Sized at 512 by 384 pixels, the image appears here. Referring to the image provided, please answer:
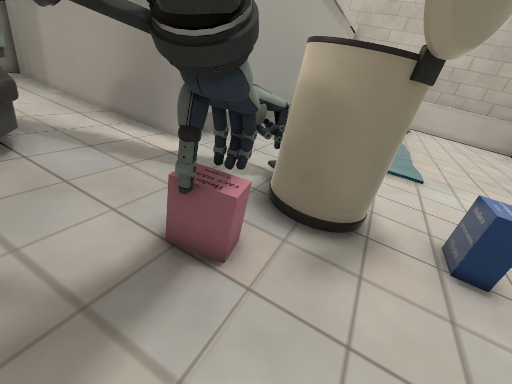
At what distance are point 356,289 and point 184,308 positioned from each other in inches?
7.37

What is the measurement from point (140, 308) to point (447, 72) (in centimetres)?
212.9

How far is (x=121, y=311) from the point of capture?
0.20 m

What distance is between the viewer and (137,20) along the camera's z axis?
14.1cm

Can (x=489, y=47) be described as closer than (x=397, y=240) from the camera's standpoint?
No

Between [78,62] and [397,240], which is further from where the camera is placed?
[78,62]

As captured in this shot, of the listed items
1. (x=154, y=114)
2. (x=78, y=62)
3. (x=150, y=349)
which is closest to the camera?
(x=150, y=349)

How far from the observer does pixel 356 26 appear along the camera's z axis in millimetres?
1654

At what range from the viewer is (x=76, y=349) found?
0.568 feet

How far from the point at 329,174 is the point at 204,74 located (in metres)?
0.23

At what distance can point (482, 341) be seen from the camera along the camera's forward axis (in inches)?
9.95

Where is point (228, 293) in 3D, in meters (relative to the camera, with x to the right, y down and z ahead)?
(-0.027, 0.098, 0.240)

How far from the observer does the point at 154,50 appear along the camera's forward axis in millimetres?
549

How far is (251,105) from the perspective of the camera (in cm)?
21.6

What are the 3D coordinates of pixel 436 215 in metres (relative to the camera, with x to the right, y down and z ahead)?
(0.374, 0.049, 0.514)

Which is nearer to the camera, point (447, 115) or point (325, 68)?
point (325, 68)

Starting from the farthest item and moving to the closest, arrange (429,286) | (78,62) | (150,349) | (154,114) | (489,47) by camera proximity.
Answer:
(489,47) → (78,62) → (154,114) → (429,286) → (150,349)

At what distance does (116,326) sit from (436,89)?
2130mm

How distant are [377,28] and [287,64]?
47.99 inches

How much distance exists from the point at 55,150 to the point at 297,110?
15.94 inches

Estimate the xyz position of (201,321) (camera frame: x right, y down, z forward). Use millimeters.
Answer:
(-46, 109, 210)

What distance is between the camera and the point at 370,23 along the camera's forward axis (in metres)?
1.71

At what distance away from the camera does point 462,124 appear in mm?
1654
